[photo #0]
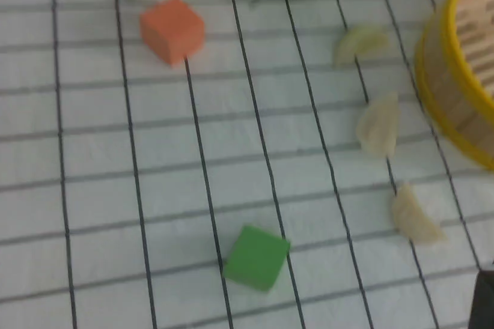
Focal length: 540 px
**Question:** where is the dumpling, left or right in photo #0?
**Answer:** right

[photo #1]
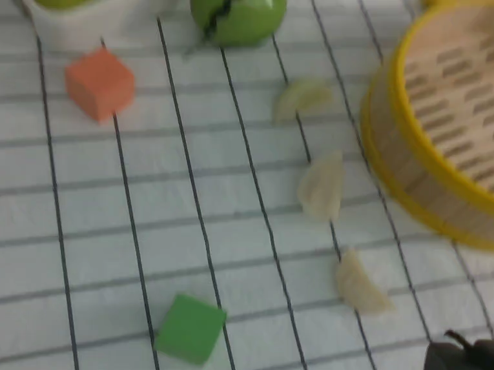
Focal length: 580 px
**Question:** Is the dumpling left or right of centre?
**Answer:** right

